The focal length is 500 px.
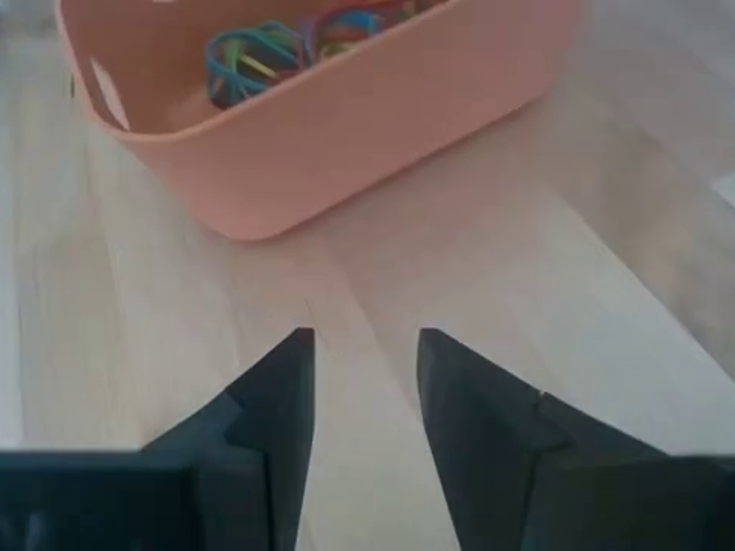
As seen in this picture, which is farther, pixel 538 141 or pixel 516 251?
pixel 538 141

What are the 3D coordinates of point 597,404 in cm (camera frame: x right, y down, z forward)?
(7.4, 4.2, 16.7)

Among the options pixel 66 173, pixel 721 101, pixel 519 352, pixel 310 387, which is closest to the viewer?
pixel 310 387

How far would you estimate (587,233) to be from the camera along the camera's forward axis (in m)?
0.20

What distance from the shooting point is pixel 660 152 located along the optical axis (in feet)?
0.71

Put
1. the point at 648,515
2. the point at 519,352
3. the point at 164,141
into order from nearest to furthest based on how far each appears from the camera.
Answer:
the point at 648,515 → the point at 164,141 → the point at 519,352

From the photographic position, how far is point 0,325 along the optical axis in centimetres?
21.2

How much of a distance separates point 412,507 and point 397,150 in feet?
0.42

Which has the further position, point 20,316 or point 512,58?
point 20,316

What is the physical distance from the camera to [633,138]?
22.3 cm

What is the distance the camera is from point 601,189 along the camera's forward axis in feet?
0.69

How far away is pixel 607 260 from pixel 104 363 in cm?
20.2

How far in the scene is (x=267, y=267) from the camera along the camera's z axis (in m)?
0.21

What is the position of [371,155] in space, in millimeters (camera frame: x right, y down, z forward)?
(1, -46, 192)

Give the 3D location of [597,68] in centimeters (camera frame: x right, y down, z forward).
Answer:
(11.0, -10.0, 24.9)

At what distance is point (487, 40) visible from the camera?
17.3 cm

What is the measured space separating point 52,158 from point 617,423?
0.994 feet

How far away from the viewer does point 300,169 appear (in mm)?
178

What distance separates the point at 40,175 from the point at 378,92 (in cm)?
21.2

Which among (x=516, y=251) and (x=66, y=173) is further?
(x=66, y=173)

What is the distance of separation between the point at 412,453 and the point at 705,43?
23.7 centimetres

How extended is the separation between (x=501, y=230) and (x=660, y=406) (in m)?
0.08

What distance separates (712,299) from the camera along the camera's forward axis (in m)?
0.18
